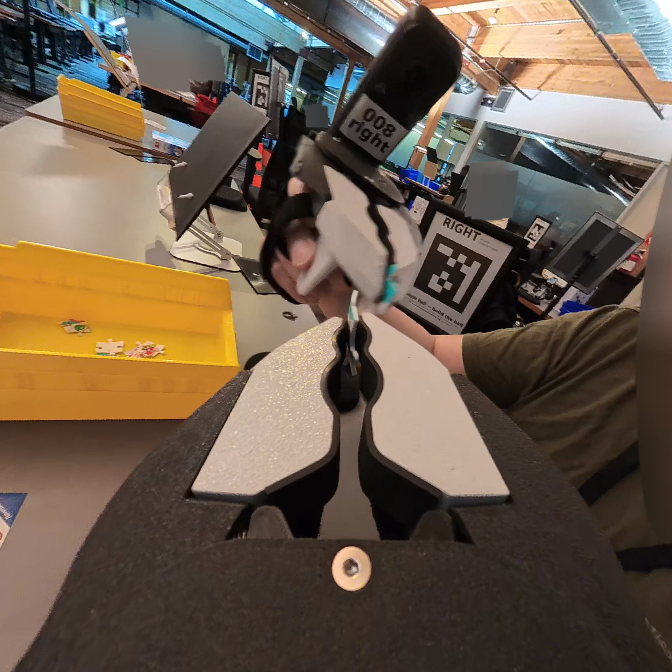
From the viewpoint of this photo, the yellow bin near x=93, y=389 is 343 millimeters away.
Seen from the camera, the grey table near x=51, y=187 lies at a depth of 893 millimeters.
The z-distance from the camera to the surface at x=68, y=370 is 319 millimeters.
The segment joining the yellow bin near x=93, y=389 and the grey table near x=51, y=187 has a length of 852 millimeters.
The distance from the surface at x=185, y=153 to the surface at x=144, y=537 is 1066 millimeters.
